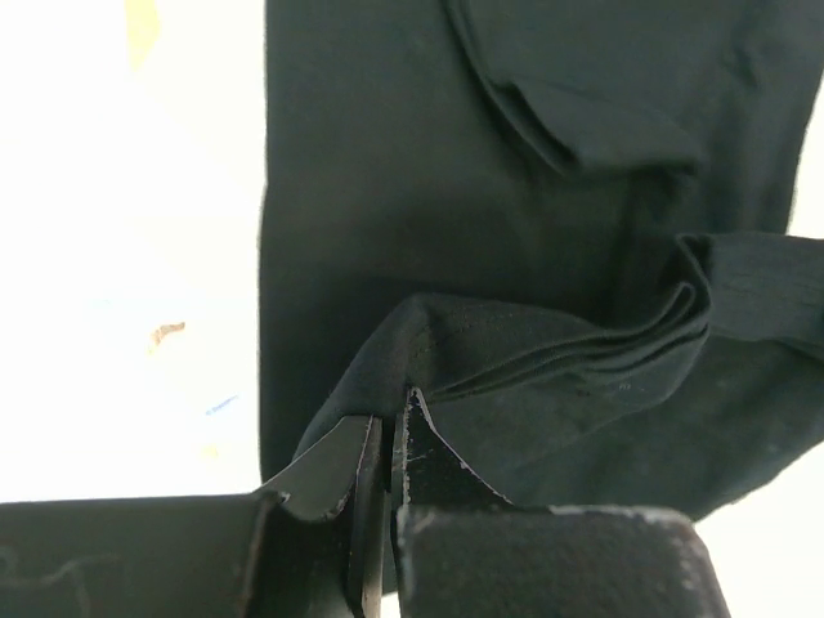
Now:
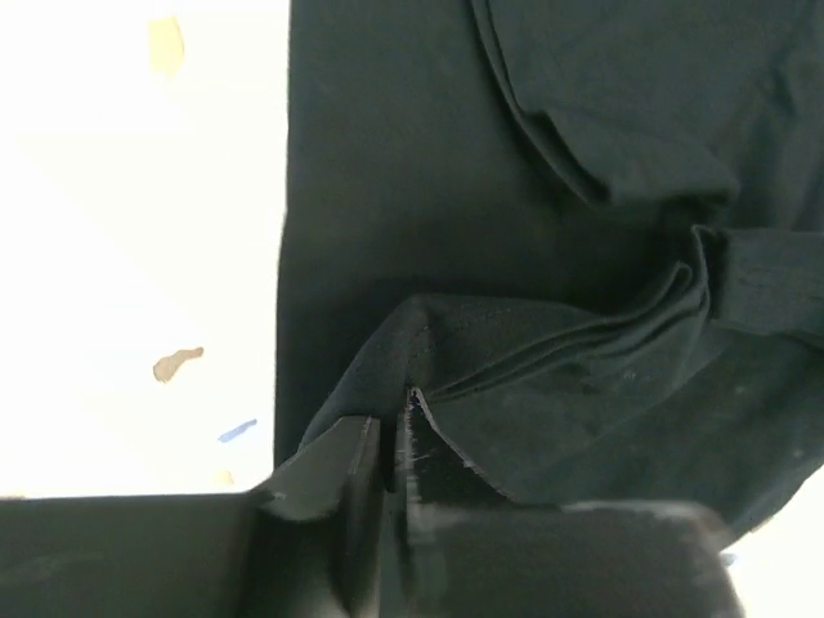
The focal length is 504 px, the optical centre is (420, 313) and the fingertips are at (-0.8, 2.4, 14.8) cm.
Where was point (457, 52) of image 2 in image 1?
[428, 24]
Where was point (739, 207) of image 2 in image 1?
[709, 182]
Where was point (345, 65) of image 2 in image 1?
[320, 38]
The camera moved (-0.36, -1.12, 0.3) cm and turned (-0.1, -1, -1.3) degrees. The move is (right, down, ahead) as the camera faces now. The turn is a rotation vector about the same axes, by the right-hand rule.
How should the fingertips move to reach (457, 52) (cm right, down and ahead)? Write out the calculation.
Same point in image 1: (428, 24)
Lens distortion: small
Without the rotation = (428, 24) rotated by (0.1, 1, 1.3) degrees = (443, 23)
Parallax in y = 23 − 52 = -29 px
Pixels from centre = 23 − 313 = -290 px
Depth = (focal length × move down − pixels from centre × move ahead) ÷ parallax = (504 × (-1.12) − (-290) × 0.3) ÷ (-29) = (-564.48 − (-87)) ÷ (-29) = -477.48 ÷ (-29) = 16.5 cm
Right of the camera = (x − centre x) × depth ÷ focal length = (457 − 420) × 16.5 ÷ 504 = 1.2 cm
Down from the camera = (y − centre y) × depth ÷ focal length = (52 − 313) × 16.5 ÷ 504 = -8.5 cm
Offset = (right, down, depth) − fingertips = (1.2, -8.5, 16.5) − (-0.8, 2.4, 14.8) = (2.0, -10.9, 1.7) cm
Between the fingers? no
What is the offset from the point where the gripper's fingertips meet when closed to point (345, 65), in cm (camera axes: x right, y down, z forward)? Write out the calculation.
Same point in image 1: (320, 38)
Lens distortion: small
Without the rotation = (320, 38) rotated by (0.1, 1, 1.3) degrees = (335, 36)
Parallax in y = 36 − 65 = -29 px
Pixels from centre = 36 − 313 = -277 px
Depth = (focal length × move down − pixels from centre × move ahead) ÷ parallax = (504 × (-1.12) − (-277) × 0.3) ÷ (-29) = (-564.48 − (-83.1)) ÷ (-29) = -481.38 ÷ (-29) = 16.6 cm
Right of the camera = (x − centre x) × depth ÷ focal length = (345 − 420) × 16.6 ÷ 504 = -2.5 cm
Down from the camera = (y − centre y) × depth ÷ focal length = (65 − 313) × 16.6 ÷ 504 = -8.2 cm
Offset = (right, down, depth) − fingertips = (-2.5, -8.2, 16.6) − (-0.8, 2.4, 14.8) = (-1.7, -10.6, 1.8) cm
Between the fingers? no
